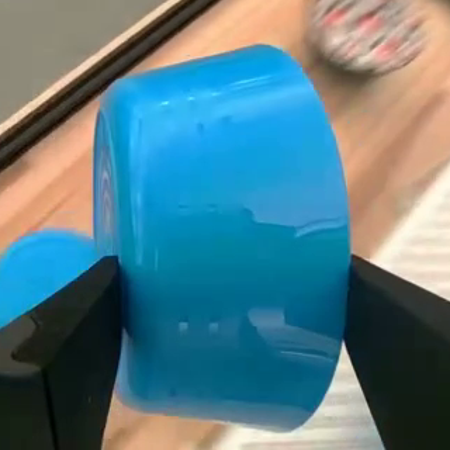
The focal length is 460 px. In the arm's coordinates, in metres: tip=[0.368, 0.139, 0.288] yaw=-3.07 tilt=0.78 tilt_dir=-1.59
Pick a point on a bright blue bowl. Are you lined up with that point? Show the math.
Bright blue bowl: at (225, 227)
Going straight down, the gripper lands at: (235, 280)
Offset right in the picture ≈ -0.006 m
Offset up in the picture ≈ 0.005 m
Picture right, in the arm's axes = (cos(yaw), sin(yaw)) = (cos(-3.07), sin(-3.07)) = (-0.997, -0.072)
Picture up, in the arm's axes = (-sin(yaw), cos(yaw)) = (0.072, -0.997)
Move = offset right * picture right + offset up * picture up = -0.006 * (-0.997, -0.072) + 0.005 * (0.072, -0.997) = (0.006, -0.005) m
Goal = tip + move = (0.368, 0.139) + (0.006, -0.005) = (0.374, 0.134) m
Distance to move = sqrt(0.006^2 + (-0.005)^2) = 0.008 m
Lined up (within 0.02 m)? 0.008 < 0.02, so yes
